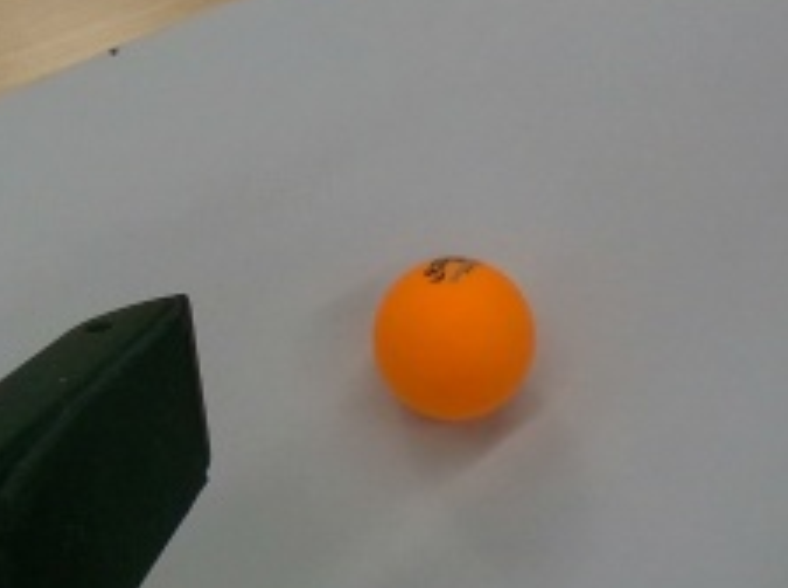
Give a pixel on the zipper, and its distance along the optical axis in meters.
I can't see the zipper here.
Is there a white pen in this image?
nope
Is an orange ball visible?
yep
